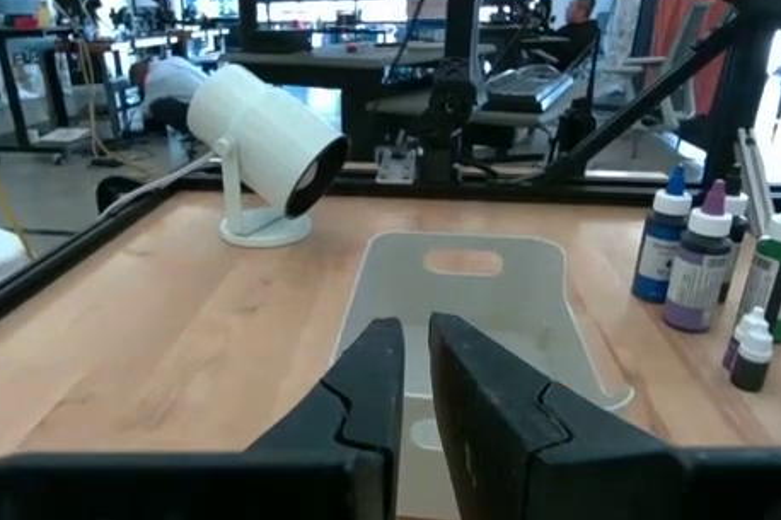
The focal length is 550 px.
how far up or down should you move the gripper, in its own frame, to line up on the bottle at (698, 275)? Down 11.8 cm
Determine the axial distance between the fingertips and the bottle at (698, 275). Roughly 28.7 cm
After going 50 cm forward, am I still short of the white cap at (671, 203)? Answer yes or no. No
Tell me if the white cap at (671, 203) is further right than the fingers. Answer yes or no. Yes
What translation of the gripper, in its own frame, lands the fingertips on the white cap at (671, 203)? Right 24.7 cm / down 7.7 cm / forward 33.9 cm
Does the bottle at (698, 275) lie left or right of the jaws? Right
